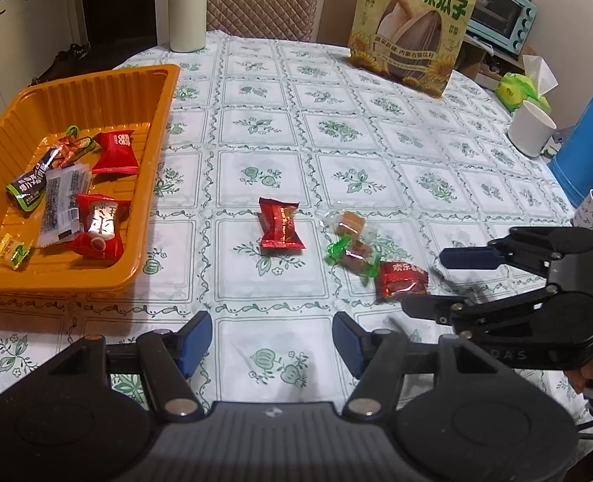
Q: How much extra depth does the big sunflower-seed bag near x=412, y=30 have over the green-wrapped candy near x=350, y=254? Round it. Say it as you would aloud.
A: Seventeen centimetres.
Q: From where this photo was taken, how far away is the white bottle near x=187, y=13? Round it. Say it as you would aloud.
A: Forty centimetres.
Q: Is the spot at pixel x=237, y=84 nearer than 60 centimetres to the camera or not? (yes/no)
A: Yes.
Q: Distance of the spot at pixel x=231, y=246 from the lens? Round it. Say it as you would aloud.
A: Twenty-four centimetres.
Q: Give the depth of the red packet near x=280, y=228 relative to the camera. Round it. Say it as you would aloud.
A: Twenty-four centimetres.
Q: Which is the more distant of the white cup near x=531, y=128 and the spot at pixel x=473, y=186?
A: The white cup near x=531, y=128.
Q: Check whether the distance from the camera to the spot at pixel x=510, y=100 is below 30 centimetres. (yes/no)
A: No.
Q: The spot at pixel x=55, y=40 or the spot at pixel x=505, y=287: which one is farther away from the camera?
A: The spot at pixel x=55, y=40.
